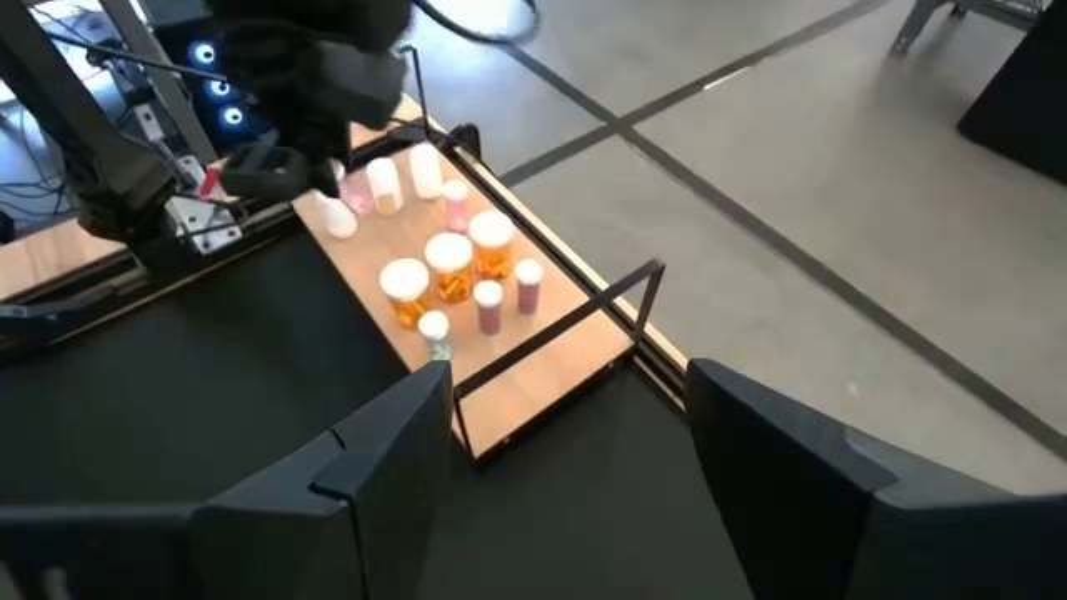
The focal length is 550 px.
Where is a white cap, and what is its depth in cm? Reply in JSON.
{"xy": [405, 274], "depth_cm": 51.6}
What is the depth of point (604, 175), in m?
2.086
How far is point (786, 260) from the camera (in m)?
1.822
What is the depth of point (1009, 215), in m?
1.945
